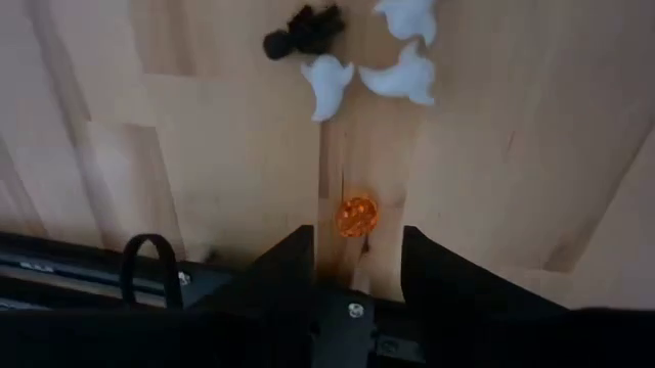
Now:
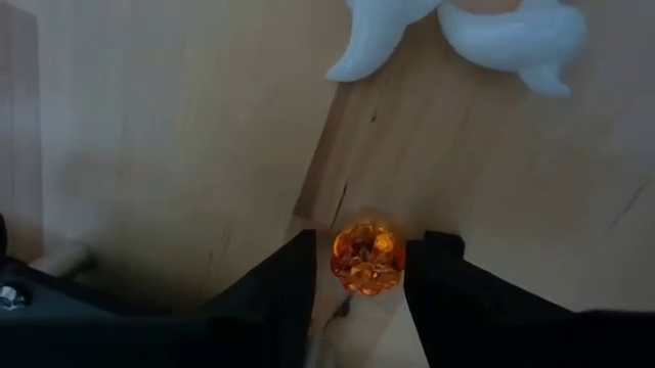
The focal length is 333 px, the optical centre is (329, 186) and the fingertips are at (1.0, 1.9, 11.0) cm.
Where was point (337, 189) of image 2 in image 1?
[338, 177]
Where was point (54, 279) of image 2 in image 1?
[201, 265]
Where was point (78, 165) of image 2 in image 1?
[193, 199]
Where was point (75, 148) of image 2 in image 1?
[189, 190]
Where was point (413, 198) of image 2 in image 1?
[380, 174]
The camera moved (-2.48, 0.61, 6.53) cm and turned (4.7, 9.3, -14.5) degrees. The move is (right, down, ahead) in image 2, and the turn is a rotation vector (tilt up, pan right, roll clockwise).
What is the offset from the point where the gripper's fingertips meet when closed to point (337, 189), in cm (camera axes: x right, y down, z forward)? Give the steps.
Match in image 1: (338, 177)
Lens distortion: small
With the camera's turn undone = (338, 177) rotated by (-4.7, -9.3, 14.5) degrees = (283, 200)
Shift in x = 283 - 337 = -54 px
Pixels from centre = 283 - 329 = -46 px
Depth = (focal length * move right - pixels from centre * move ahead) / shift = (333 * (-2.48) - (-46) * 6.53) / (-54) = (-825.84 - (-300.38)) / (-54) = -525.46 / (-54) = 9.7 cm
Right of the camera = (x - centre x) * depth / focal length = (337 - 329) * 9.7 / 333 = 0.2 cm
Down from the camera = (y - centre y) * depth / focal length = (189 - 186) * 9.7 / 333 = 0.1 cm
Offset = (right, down, depth) - fingertips = (0.2, 0.1, 9.7) - (1.0, 1.9, 11.0) = (-0.8, -1.8, -1.3) cm
Between the fingers? no
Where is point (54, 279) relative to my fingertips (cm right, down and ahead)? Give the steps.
Match in image 1: (201, 265)
Lens distortion: small
With the camera's turn undone = (201, 265) rotated by (-4.7, -9.3, 14.5) degrees = (110, 256)
Shift in x = 110 - 54 = 56 px
Pixels from centre = 110 - 329 = -219 px
Depth = (focal length * move right - pixels from centre * move ahead) / shift = (333 * (-2.48) - (-219) * 6.53) / 56 = (-825.84 - (-1430.07)) / 56 = 604.23 / 56 = 10.8 cm
Right of the camera ≈ -9.1 cm
Down from the camera ≈ 3.1 cm
Offset = (right, down, depth) - fingertips = (-9.1, 3.1, 10.8) - (1.0, 1.9, 11.0) = (-10.1, 1.2, -0.2) cm
Between the fingers? no
